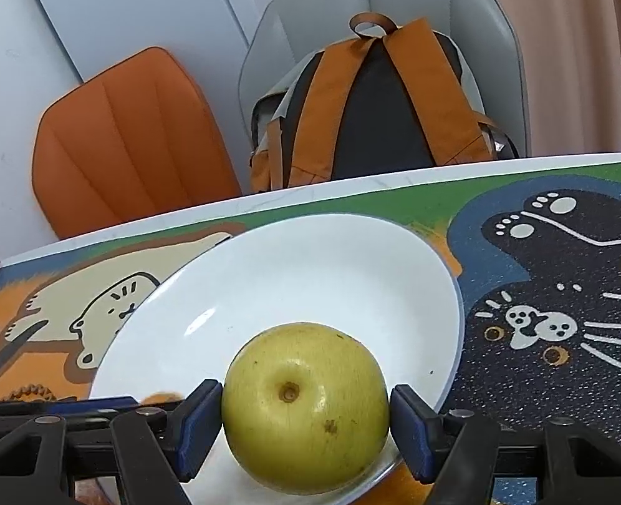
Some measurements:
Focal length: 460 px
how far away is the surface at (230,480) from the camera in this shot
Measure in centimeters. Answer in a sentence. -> The photo places the surface at (230,480) at a depth of 17.2 cm.
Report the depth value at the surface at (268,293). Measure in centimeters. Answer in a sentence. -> Along the camera's viewing axis, the surface at (268,293) is 29.2 cm out.
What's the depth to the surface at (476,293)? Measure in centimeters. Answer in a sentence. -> Looking through the camera, the surface at (476,293) is about 25.0 cm away.
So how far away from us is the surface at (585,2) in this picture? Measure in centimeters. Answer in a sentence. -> The distance between the lens and the surface at (585,2) is 102.4 cm.
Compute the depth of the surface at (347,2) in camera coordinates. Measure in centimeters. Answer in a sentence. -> The depth at the surface at (347,2) is 69.6 cm.
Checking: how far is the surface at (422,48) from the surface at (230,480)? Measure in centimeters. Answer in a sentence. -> A straight line from the surface at (422,48) to the surface at (230,480) would be 56.5 cm long.
